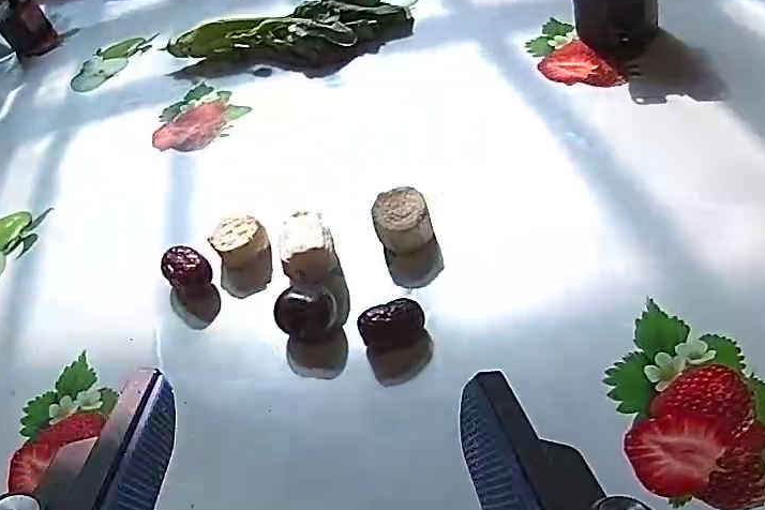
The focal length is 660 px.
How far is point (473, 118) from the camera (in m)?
0.366
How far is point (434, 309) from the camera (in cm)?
27.5
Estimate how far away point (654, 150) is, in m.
0.304
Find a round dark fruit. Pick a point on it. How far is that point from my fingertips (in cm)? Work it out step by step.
Where the fingertips would meet: at (318, 392), depth: about 12.9 cm
Round dark fruit: at (386, 325), depth: about 26.0 cm
Ahead = object depth - fingertip depth = 26.0 - 12.9 = 13.1 cm
Right of the fingertips: about 2.8 cm
Down from the fingertips: about 0.9 cm
Distance = sqrt(ahead^2 + right^2 + down^2) = sqrt(13.1^2 + 2.8^2 + 0.9^2) = 13.4 cm
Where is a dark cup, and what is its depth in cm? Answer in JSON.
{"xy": [612, 5], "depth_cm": 35.5}
